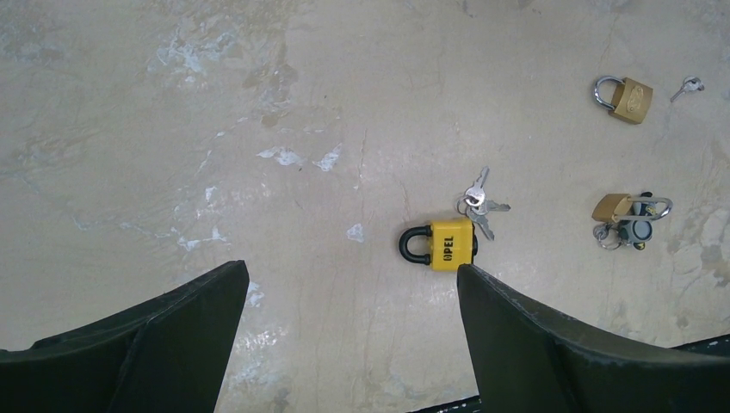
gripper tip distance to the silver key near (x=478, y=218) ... 9.1 inches
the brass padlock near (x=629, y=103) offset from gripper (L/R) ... right by 10.2 inches
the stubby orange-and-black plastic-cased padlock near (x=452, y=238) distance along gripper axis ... 4.5 inches
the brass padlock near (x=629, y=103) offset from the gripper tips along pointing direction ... 9.0 inches
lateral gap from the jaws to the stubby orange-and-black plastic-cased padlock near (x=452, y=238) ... right by 3.1 inches
